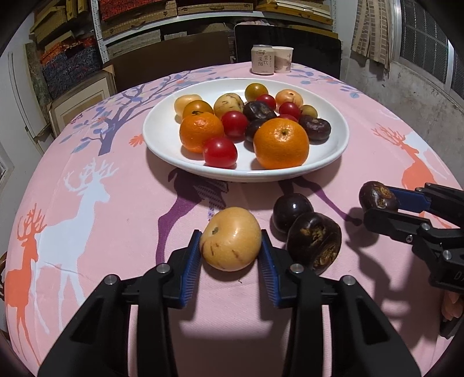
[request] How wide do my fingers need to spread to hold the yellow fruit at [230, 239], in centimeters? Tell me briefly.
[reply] For the yellow fruit at [230, 239], the width is 3.6 cm.
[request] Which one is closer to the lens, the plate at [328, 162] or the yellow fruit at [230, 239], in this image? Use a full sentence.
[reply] Between the plate at [328, 162] and the yellow fruit at [230, 239], the one that comes first in depth is the yellow fruit.
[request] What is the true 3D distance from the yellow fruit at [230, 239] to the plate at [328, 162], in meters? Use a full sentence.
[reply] The 3D distance between the yellow fruit at [230, 239] and the plate at [328, 162] comes to 0.100 m.
